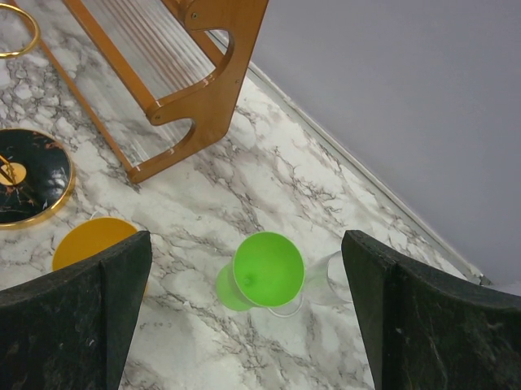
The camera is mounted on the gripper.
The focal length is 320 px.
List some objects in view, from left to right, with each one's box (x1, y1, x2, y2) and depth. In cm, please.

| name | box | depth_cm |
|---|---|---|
| wooden rack | [63, 0, 268, 183] | 34.5 |
| green cup | [216, 232, 305, 311] | 42.4 |

